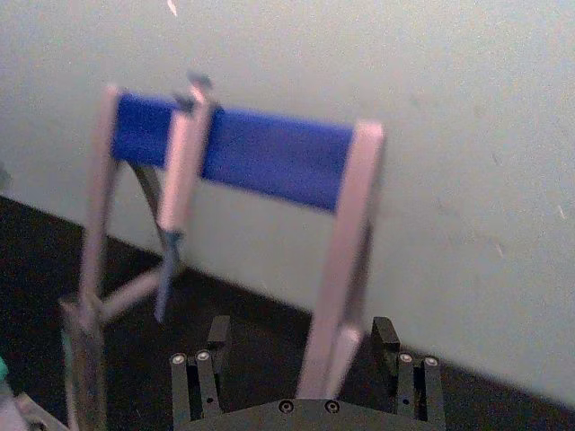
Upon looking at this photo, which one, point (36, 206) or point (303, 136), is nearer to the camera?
point (303, 136)

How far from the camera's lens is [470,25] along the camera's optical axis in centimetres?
30.4

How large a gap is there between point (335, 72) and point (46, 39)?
1.525ft

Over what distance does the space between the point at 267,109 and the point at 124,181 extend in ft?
0.950

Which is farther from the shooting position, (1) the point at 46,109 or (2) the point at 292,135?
(1) the point at 46,109

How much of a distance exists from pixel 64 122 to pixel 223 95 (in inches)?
12.88

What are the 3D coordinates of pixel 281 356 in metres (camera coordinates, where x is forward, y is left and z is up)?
(0.403, 0.004, -0.162)

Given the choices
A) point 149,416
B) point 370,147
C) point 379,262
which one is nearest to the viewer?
point 370,147

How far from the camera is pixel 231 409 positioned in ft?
1.110

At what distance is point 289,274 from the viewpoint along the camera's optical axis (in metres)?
0.484

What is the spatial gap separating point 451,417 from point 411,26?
380mm

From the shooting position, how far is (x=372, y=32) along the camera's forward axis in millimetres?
338

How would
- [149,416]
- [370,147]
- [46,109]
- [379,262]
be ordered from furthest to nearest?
1. [46,109]
2. [379,262]
3. [149,416]
4. [370,147]

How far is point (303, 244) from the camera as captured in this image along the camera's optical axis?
45.9cm

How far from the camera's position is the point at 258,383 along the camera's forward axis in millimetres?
367

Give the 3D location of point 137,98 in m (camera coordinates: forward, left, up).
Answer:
(0.358, 0.151, 0.120)

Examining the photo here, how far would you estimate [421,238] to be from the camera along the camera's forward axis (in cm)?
38.5

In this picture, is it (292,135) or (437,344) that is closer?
(292,135)

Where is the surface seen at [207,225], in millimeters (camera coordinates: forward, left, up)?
(517, 113, -15)

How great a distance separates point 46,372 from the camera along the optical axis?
357mm

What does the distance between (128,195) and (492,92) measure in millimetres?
518

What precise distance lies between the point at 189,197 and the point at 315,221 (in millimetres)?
177

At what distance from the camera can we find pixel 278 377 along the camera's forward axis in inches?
14.83
